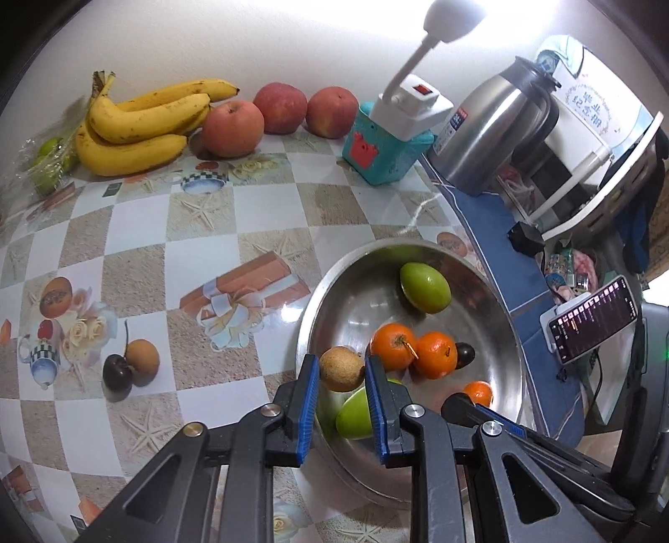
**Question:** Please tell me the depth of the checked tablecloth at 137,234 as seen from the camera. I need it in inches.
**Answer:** 6.9 in

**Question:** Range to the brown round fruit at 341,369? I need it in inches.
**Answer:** 4.7 in

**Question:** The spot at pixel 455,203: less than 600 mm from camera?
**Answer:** yes

